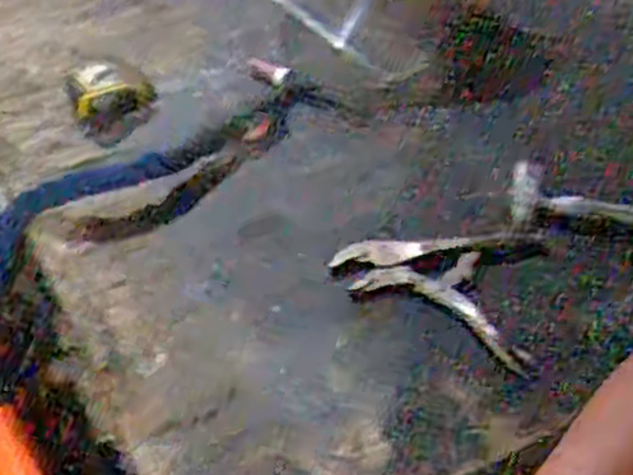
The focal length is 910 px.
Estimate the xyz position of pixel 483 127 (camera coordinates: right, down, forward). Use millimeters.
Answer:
(178, -117, 971)

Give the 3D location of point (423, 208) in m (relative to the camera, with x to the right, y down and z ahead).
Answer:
(0.118, -0.032, 1.004)

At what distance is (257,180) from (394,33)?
231 millimetres

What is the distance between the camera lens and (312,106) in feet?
3.434

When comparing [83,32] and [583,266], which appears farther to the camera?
[83,32]

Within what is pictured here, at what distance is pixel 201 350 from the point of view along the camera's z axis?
0.834m

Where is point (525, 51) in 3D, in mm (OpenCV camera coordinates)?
(218, -194, 952)

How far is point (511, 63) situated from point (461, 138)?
0.105m

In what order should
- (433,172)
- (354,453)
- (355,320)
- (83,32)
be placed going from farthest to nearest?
(83,32), (433,172), (355,320), (354,453)

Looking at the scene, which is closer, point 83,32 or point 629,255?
point 629,255

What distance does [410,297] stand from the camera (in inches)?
34.53

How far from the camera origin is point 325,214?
3.427ft

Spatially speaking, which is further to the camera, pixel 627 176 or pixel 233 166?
pixel 233 166

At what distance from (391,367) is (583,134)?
300mm

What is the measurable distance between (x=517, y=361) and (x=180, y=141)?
45.8 centimetres

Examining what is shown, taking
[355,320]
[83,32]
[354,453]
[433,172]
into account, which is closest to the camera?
[354,453]

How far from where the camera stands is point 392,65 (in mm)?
1101

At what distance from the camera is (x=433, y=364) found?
0.833 metres

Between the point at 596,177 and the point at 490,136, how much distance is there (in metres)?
0.117

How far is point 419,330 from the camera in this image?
85.3 cm

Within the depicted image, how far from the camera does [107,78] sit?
3.343ft

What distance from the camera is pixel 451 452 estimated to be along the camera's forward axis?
2.550 ft

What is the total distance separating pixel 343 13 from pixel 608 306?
0.429 meters
